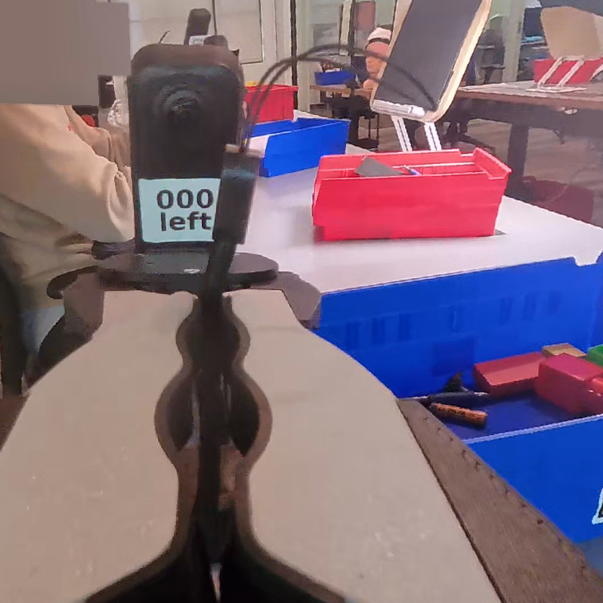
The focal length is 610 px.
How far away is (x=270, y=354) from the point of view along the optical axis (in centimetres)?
10.6

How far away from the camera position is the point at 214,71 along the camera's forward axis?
0.764 feet

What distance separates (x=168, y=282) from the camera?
222mm

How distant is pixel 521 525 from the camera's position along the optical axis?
0.258ft

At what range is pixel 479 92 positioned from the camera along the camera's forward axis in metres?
3.23

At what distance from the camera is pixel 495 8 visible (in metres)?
5.42

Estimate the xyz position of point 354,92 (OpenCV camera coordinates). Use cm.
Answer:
(31.8, -149.7, 462.4)

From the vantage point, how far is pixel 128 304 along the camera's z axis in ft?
0.63

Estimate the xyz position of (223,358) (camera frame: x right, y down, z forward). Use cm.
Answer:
(-1.8, 1.3, 13.1)

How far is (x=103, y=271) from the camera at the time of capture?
0.734 feet

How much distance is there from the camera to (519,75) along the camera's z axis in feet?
17.48
